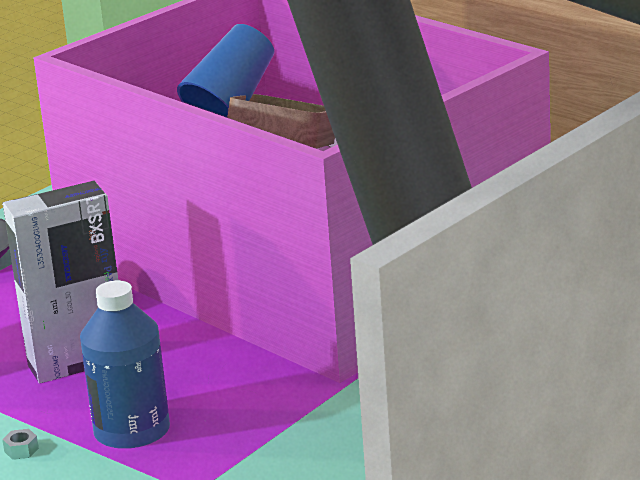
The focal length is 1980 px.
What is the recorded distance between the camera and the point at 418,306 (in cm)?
107.1

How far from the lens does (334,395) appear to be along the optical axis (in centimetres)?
174.8

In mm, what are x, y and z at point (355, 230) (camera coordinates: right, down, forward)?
(31, -8, 1723)

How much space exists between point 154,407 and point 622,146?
629 millimetres

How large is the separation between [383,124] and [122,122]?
574mm

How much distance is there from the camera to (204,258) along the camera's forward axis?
1.846 m

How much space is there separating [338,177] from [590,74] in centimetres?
50.9

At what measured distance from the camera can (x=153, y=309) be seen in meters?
1.914

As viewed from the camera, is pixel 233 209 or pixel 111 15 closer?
pixel 233 209

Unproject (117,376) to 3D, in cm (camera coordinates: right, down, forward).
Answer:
(-17.0, 11.5, 166.1)

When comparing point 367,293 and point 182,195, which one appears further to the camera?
point 182,195

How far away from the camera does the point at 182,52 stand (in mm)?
2052

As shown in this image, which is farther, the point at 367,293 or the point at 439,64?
the point at 439,64

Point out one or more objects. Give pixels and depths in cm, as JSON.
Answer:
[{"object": "tray", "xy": [284, 119], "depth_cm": 183.8}, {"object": "bottle", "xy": [124, 371], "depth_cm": 165.9}]

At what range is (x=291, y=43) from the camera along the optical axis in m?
2.095

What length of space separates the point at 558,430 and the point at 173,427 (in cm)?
57.4

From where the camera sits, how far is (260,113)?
6.044 feet

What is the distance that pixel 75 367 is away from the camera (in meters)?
1.809
